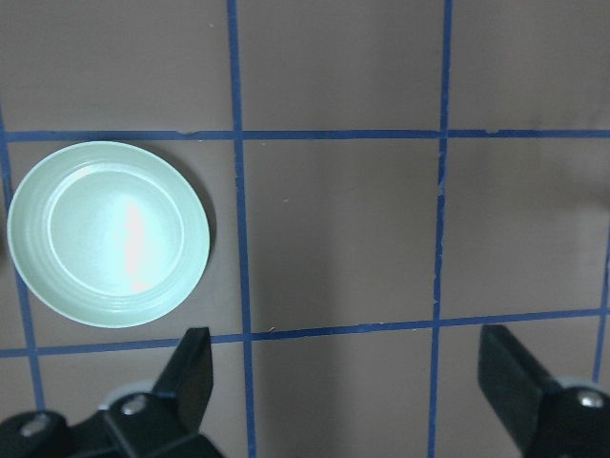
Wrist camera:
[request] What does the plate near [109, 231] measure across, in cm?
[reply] It's about 19.9 centimetres across.
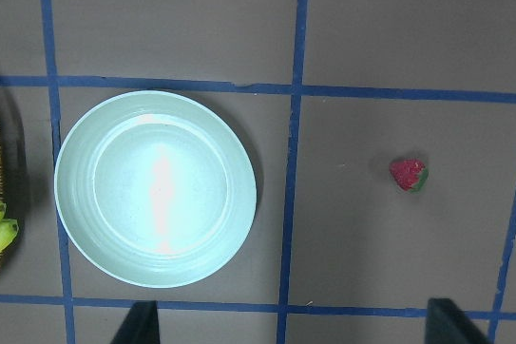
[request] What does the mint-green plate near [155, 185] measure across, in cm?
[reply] It's about 19.7 centimetres across.
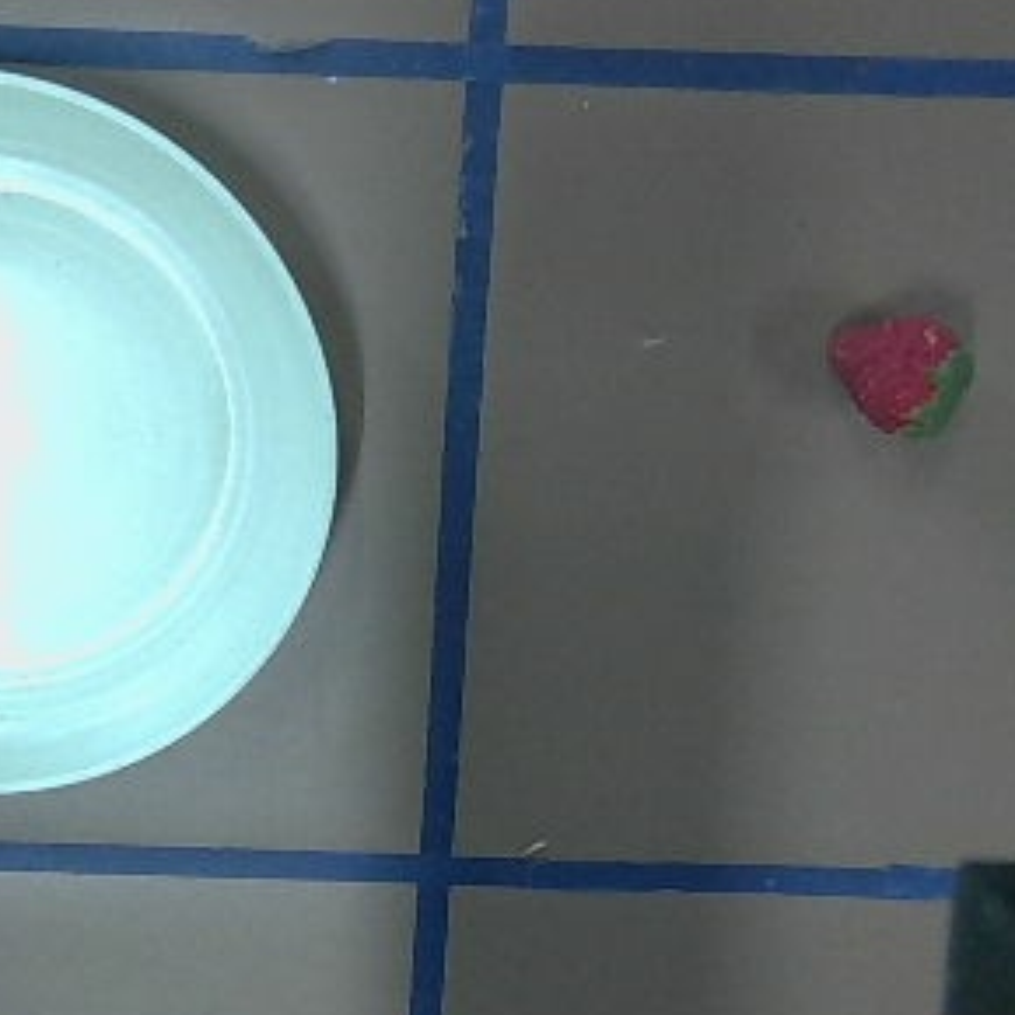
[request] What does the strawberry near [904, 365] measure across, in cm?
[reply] It's about 3.4 centimetres across.
